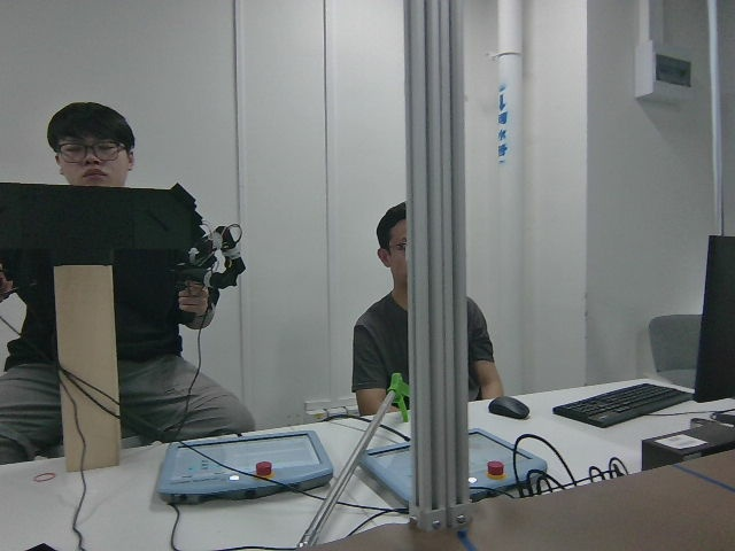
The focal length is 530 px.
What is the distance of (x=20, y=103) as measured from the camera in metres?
2.170

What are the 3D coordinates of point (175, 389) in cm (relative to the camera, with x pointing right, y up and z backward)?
(-47.1, -27.5, -130.7)

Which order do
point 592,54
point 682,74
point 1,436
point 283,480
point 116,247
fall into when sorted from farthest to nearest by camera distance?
1. point 682,74
2. point 592,54
3. point 1,436
4. point 116,247
5. point 283,480

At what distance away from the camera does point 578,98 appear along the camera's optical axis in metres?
2.426

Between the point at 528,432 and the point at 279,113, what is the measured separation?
6.206 feet

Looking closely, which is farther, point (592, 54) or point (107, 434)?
point (592, 54)

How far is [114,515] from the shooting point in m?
0.854

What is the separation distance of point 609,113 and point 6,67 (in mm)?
2597

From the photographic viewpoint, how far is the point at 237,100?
246.2 centimetres

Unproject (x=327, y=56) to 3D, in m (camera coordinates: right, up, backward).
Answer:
(-0.193, 1.076, -2.594)

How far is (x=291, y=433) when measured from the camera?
114.7cm

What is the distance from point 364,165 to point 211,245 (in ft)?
5.401

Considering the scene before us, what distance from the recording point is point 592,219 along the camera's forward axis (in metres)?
2.411

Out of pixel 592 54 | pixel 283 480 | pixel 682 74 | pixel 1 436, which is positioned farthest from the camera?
pixel 682 74

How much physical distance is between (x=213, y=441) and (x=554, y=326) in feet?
6.263

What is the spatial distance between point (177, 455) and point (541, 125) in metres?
2.281

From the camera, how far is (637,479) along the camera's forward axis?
2.409ft

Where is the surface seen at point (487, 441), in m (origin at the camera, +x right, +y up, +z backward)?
(0.244, -0.333, -1.084)

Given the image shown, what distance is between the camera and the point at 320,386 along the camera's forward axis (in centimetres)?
261.4

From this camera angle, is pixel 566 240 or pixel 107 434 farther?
pixel 566 240

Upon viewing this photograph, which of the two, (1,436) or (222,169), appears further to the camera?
(222,169)

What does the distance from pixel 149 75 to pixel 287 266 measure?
1040mm

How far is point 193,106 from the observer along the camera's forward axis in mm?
2412
